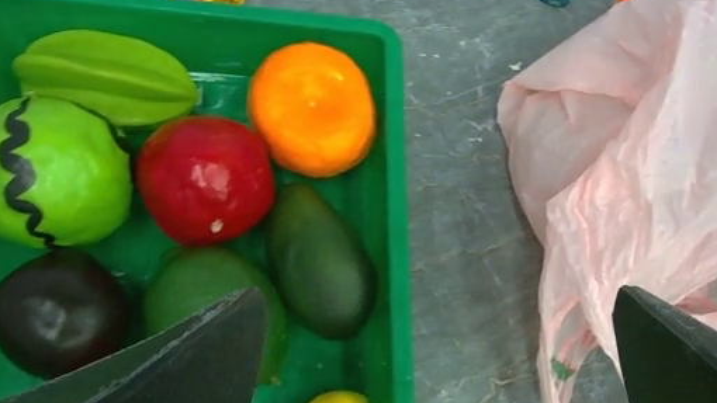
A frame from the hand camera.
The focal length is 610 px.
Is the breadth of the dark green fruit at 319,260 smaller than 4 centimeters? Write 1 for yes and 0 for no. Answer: 0
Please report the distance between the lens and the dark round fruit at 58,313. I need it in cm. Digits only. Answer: 29.4
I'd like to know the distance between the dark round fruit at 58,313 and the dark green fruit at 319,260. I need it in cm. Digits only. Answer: 12.9
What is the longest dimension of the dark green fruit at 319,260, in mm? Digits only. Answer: 96
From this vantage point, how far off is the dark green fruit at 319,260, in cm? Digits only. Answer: 33.8
